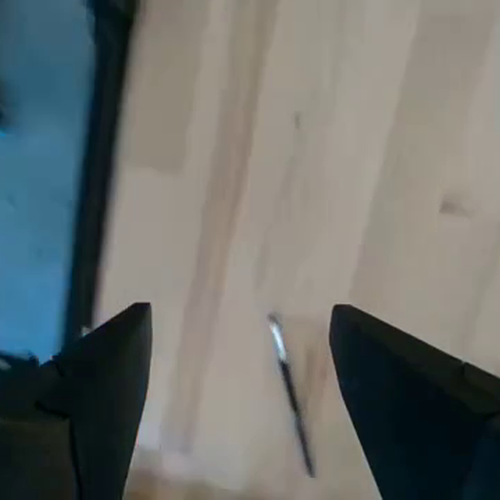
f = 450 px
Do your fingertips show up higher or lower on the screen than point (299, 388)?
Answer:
The fingertips are higher in the photo.
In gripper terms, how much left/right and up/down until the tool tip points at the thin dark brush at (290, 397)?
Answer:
Needs 5.9cm to the right and 18.3cm down to point at the thin dark brush at (290, 397).
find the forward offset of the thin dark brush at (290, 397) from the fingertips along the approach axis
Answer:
Roughly 19.8cm ahead of the tips.
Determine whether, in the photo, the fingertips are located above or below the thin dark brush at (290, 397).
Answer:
The fingertips appear above the thin dark brush at (290, 397) in the photo.
